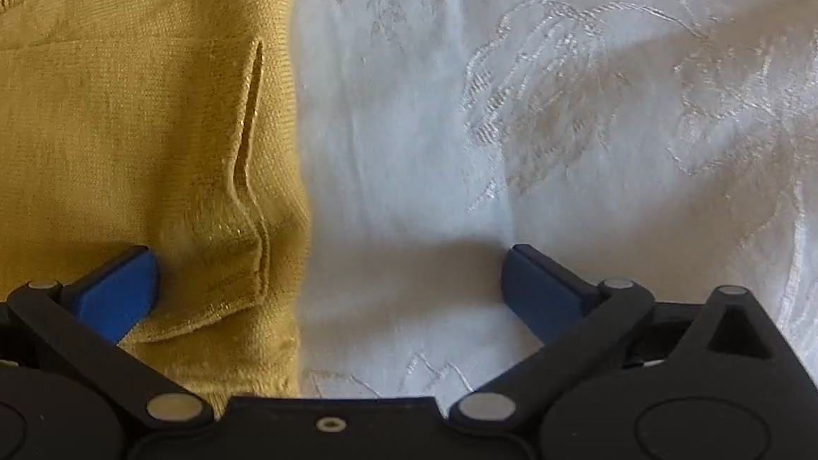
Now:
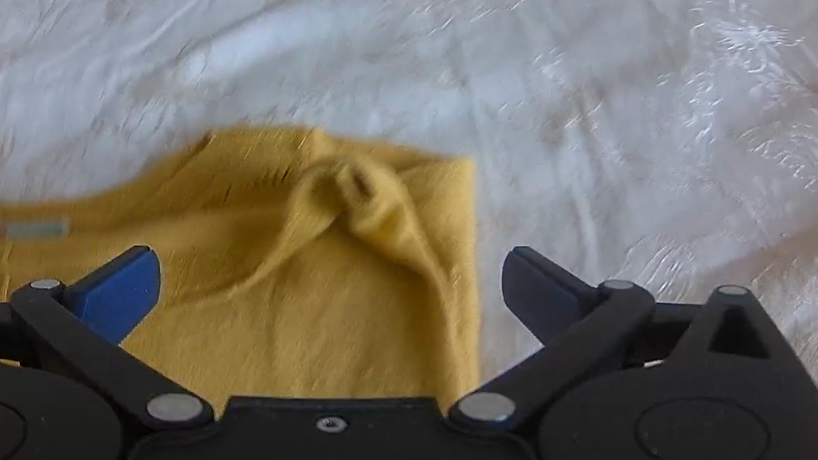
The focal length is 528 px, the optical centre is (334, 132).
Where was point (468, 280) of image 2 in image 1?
[278, 45]
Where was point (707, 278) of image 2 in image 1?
[611, 58]
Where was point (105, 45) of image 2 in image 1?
out of view
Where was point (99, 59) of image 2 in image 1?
out of view
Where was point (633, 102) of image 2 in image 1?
out of view
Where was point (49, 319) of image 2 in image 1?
on the gripper
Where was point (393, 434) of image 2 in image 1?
on the gripper
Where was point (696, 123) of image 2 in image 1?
out of view
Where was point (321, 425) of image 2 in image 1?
on the gripper
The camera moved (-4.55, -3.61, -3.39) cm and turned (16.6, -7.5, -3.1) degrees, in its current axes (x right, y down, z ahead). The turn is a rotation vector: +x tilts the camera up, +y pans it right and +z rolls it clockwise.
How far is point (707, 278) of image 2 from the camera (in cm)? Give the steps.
Match in image 1: (611, 58)
Lens distortion: too large to triangulate
Estimated depth ≈ 16.3 cm
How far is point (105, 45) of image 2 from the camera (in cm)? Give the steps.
Match in image 1: out of view, so can't triangulate
Estimated depth ≈ 30.8 cm
